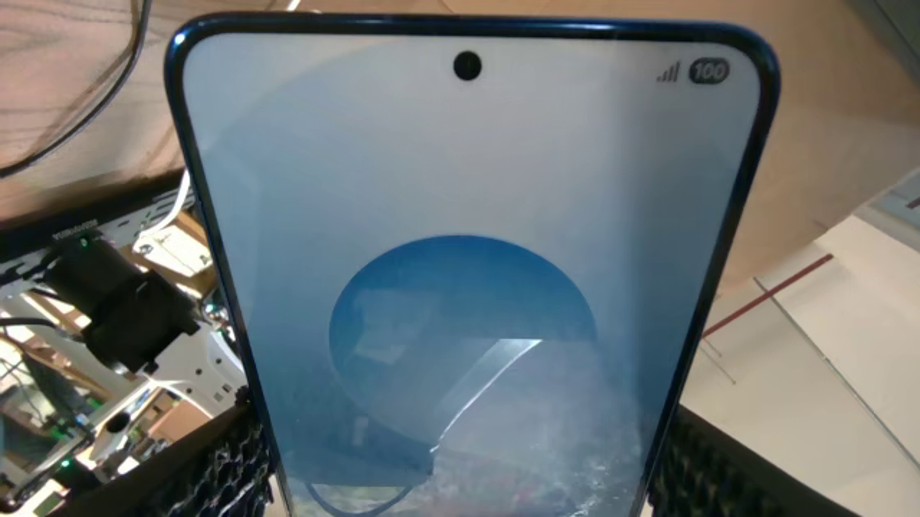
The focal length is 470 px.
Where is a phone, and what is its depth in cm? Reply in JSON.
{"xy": [475, 174], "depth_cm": 6.6}
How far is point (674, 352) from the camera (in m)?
0.08
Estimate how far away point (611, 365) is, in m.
0.08
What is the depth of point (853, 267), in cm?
250.6
